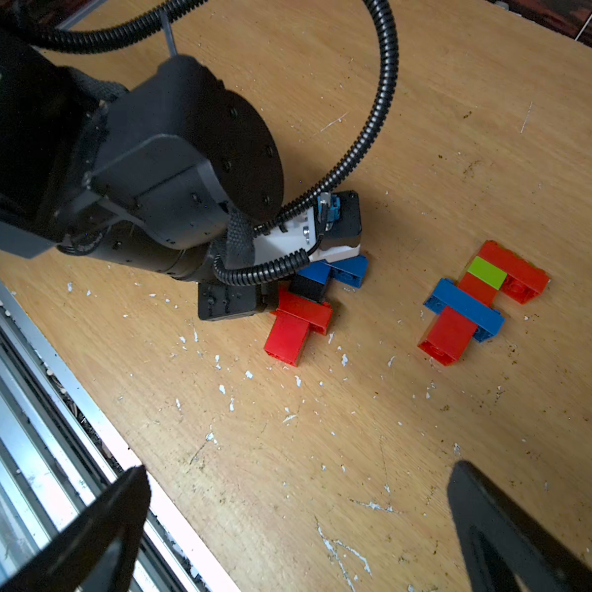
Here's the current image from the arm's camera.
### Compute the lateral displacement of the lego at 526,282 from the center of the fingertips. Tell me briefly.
Close to 21.5 centimetres right.

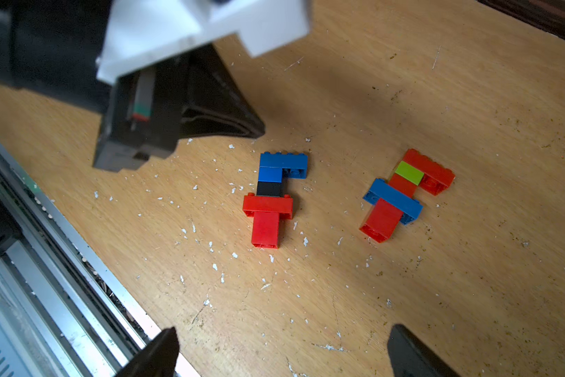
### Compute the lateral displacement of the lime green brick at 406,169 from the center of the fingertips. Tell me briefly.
Close to 16.1 centimetres right.

